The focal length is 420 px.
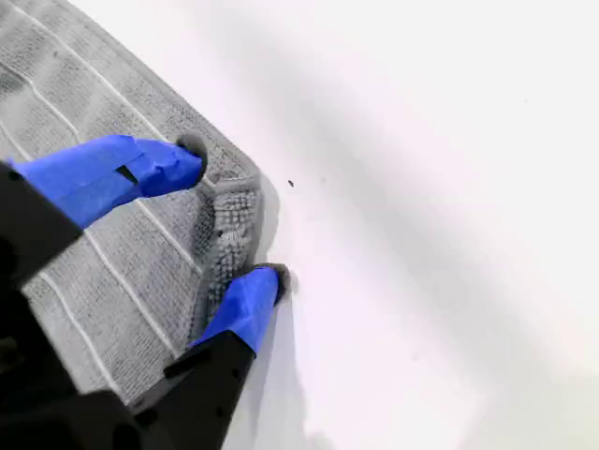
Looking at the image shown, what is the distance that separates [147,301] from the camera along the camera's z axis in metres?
0.155

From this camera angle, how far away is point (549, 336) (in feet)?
0.373

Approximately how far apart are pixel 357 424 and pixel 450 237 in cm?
6.2

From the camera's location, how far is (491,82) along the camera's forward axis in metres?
0.127

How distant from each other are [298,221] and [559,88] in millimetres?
86

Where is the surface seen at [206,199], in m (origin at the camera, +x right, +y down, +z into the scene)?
(-0.035, -0.009, 0.152)

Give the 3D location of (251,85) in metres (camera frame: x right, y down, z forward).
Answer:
(-0.018, -0.050, 0.152)

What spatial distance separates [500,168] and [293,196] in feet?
0.208

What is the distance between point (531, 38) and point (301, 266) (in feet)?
0.317

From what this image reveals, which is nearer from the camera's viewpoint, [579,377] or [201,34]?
[579,377]

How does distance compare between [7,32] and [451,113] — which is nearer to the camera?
[451,113]

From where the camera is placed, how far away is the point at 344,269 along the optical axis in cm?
13.3

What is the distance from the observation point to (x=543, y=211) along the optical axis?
0.118 meters

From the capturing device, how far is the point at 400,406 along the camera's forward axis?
12.3cm

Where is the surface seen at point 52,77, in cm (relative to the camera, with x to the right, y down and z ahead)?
(-10.8, -6.3, 18.3)

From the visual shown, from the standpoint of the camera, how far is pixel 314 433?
0.427 feet

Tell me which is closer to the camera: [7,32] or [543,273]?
[543,273]

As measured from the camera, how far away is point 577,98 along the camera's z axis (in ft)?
0.389

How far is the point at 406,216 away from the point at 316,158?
3.5cm

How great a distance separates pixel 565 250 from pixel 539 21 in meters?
0.068

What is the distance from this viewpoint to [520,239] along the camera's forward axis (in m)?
0.119
